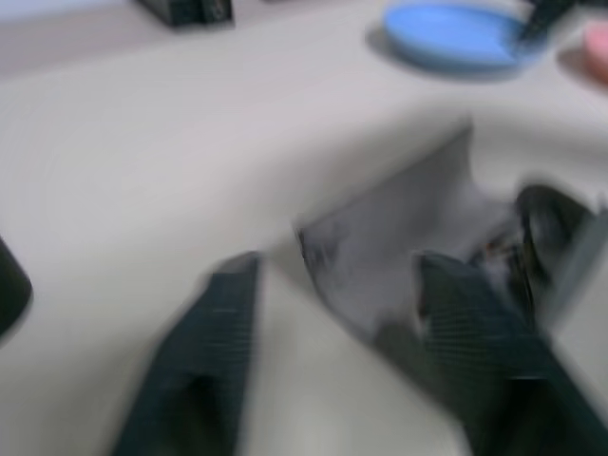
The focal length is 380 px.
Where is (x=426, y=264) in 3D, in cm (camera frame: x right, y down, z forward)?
(3.2, 0.9, 9.8)

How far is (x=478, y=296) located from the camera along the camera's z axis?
0.243 feet

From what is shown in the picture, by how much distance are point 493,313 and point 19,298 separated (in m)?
0.200

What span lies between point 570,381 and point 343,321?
12.9cm

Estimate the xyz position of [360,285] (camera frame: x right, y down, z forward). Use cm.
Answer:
(3.0, 3.1, 20.2)

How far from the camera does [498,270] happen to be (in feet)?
0.687

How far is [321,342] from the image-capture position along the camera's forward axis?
0.180m

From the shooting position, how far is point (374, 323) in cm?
18.5

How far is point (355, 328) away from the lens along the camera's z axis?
7.25 inches

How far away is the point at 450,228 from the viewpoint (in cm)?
23.6

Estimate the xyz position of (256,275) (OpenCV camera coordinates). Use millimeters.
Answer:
(-12, 11, 91)

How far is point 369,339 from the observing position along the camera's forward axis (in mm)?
181

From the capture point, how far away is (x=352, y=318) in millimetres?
188

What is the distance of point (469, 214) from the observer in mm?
246
